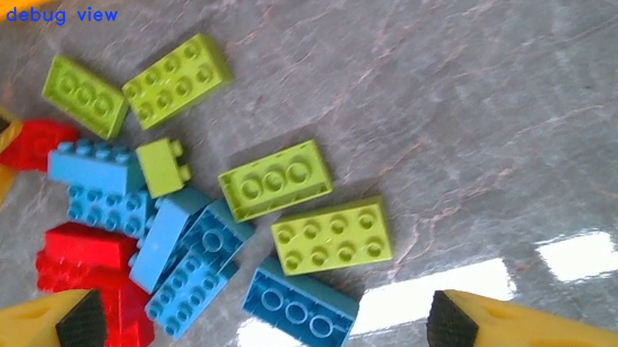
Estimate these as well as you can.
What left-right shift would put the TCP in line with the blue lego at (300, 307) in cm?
right by 2.2

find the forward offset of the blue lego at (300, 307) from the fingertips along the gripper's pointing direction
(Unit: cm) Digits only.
12.5

